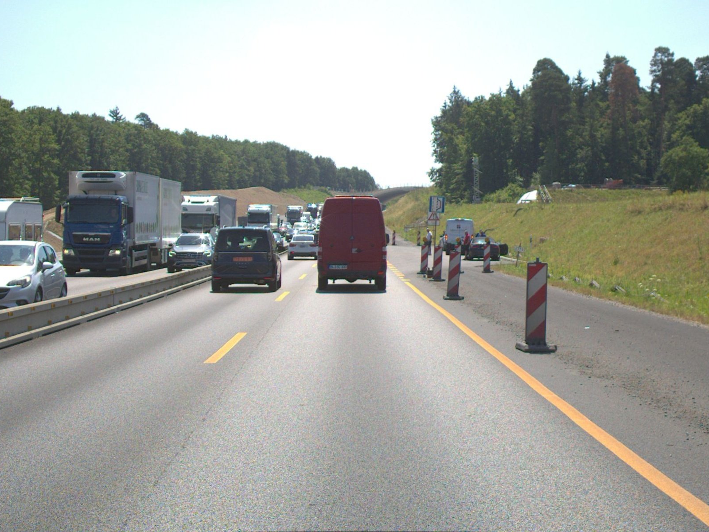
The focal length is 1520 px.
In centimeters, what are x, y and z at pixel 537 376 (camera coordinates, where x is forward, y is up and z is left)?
(1699, -123, -205)

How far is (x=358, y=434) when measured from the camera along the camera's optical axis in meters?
11.9

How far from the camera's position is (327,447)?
11.2m

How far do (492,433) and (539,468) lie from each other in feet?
5.69

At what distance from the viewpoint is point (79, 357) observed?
19.2 meters

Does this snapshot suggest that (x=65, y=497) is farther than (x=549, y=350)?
No

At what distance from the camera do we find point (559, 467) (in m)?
10.3

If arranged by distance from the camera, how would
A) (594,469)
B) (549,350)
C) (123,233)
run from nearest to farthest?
(594,469), (549,350), (123,233)

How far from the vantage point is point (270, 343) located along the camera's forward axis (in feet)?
72.2

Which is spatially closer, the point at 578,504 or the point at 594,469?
the point at 578,504

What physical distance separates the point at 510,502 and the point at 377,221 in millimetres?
32970

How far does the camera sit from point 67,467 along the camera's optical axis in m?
10.2

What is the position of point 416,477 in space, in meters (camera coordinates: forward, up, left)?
(9.81, -1.36, -0.40)

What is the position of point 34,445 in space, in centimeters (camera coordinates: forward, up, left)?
(1123, -132, 237)

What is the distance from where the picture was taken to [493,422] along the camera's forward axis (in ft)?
41.7

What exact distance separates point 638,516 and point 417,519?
1.29 metres

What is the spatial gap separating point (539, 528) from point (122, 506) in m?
2.42

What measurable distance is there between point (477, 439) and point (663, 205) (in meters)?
58.0

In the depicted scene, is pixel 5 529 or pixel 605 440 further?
pixel 605 440

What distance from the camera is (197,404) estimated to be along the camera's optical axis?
14088 mm

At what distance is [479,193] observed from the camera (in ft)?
182

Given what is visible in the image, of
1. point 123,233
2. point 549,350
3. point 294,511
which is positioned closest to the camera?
point 294,511

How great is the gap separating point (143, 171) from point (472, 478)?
5088cm
